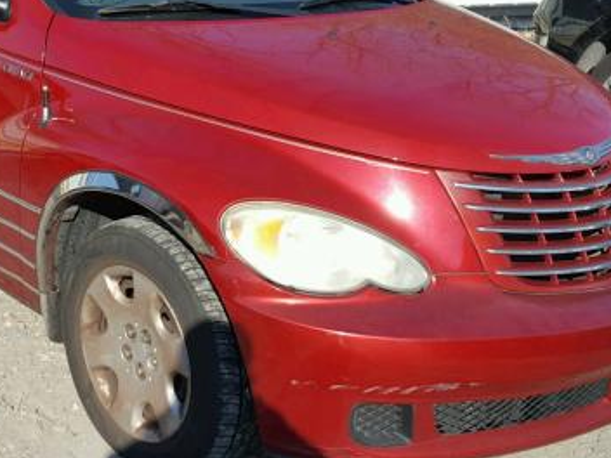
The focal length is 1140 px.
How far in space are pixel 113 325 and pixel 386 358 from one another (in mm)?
893

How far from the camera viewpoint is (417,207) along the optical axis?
2.92m

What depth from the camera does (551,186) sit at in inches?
121

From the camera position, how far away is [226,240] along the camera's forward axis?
2886 millimetres

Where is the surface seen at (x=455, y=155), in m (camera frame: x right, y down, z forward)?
(0.39, -0.19, 2.97)

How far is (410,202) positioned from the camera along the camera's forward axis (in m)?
2.91

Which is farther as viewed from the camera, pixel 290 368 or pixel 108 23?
pixel 108 23

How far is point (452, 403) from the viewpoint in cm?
293

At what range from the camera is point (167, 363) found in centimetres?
312

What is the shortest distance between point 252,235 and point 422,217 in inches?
17.0

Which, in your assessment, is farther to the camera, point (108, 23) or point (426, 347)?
point (108, 23)

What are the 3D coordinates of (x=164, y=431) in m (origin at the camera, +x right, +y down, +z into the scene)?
(-0.39, 0.56, 3.19)

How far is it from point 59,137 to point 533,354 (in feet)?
4.81

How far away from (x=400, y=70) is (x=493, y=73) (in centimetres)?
32

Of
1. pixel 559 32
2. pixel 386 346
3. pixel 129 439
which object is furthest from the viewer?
pixel 559 32

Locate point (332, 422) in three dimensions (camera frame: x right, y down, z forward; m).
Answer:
(0.07, 0.48, 2.90)

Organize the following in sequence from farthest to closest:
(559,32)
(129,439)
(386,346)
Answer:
(559,32) > (129,439) > (386,346)

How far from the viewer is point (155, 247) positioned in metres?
3.02

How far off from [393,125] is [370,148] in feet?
0.35

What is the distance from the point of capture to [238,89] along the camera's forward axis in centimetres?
306

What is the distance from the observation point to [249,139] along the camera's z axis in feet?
9.75

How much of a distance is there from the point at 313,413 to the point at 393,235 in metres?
0.49
